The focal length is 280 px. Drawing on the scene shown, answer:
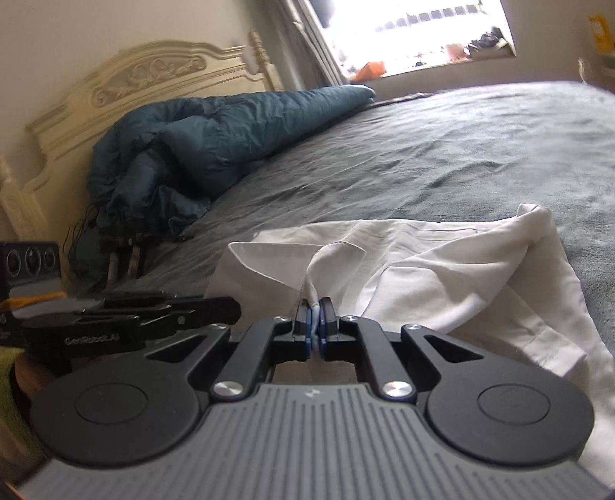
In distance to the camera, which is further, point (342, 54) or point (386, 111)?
point (342, 54)

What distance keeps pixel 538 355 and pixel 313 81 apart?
7.638 ft

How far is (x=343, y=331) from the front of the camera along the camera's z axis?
97 mm

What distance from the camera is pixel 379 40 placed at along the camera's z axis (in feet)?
7.62

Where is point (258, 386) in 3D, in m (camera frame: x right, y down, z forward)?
(-0.013, 0.035, 0.060)

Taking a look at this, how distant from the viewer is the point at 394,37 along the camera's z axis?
2249 millimetres

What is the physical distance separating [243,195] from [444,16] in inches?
103.82

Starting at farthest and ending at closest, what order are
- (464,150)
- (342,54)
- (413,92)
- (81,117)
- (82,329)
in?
(342,54), (413,92), (81,117), (464,150), (82,329)

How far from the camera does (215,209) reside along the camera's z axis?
0.85 meters

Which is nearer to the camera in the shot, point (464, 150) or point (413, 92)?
point (464, 150)

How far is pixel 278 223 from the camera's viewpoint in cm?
57.3

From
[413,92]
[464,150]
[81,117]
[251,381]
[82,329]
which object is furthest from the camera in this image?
[413,92]

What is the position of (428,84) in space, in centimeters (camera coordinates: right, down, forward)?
(87.5, -116.1, 181.5)

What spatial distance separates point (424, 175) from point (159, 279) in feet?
1.88

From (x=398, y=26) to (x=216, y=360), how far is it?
3.09 m

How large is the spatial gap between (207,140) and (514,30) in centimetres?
211.2

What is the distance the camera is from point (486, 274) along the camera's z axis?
0.19 m

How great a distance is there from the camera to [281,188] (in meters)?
0.78

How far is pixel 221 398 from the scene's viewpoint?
5.4 cm

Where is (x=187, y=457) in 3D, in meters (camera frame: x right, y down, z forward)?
(-0.022, 0.039, 0.037)

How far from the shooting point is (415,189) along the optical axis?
0.46 m

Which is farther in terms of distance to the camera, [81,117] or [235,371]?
[81,117]

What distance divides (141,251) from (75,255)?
417 mm
